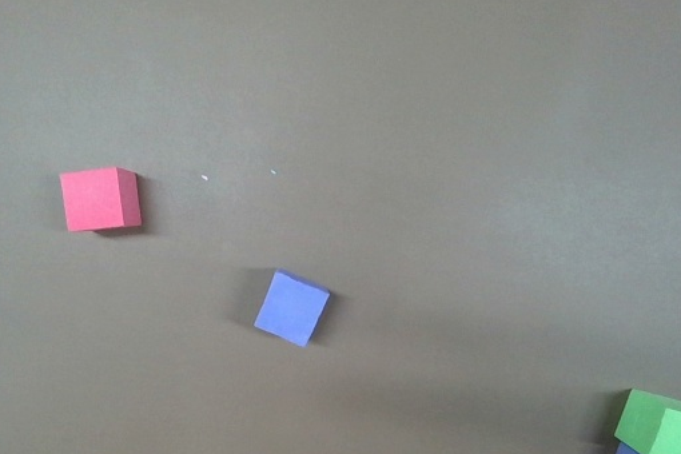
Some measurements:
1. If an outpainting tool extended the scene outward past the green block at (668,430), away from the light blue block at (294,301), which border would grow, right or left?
Right.
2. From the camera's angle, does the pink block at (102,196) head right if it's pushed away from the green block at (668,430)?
No.
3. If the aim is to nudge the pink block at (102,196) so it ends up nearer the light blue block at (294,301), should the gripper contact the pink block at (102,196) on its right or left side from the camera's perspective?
Left.
